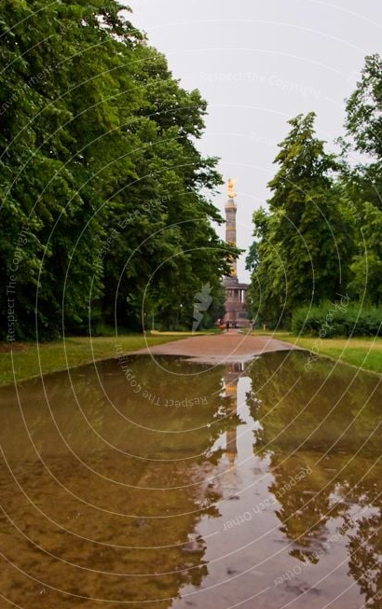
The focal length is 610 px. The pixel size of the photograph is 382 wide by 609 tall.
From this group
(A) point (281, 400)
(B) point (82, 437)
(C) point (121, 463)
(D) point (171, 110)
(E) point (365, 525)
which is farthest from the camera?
(D) point (171, 110)

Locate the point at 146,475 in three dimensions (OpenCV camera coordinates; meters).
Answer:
(-0.41, 1.58, 5.64)

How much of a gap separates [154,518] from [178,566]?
0.86 m

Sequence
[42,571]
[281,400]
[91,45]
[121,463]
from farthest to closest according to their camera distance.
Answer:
[91,45]
[281,400]
[121,463]
[42,571]

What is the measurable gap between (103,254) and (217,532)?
26.6 meters

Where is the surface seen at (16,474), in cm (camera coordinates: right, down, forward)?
(-160, 155, 559)

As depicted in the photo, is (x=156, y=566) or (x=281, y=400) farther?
(x=281, y=400)

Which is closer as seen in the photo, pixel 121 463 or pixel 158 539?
pixel 158 539

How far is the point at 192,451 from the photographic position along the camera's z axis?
6.63 m

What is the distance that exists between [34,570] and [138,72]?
22065mm

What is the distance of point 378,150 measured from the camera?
144ft

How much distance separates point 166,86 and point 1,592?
40.5 m

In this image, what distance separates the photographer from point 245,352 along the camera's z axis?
890 inches

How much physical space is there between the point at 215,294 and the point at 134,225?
55.8 feet

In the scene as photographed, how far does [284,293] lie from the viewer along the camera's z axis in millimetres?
47256

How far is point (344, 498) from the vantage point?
488cm

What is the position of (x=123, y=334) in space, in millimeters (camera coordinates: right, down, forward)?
(-4306, 1908, 39222)

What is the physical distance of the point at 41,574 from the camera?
347cm

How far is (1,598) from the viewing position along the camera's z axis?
3177 millimetres

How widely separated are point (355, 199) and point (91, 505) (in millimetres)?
43190

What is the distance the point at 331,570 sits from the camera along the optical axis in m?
3.53

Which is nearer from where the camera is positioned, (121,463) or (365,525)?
(365,525)

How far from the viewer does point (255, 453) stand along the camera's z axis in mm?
6441
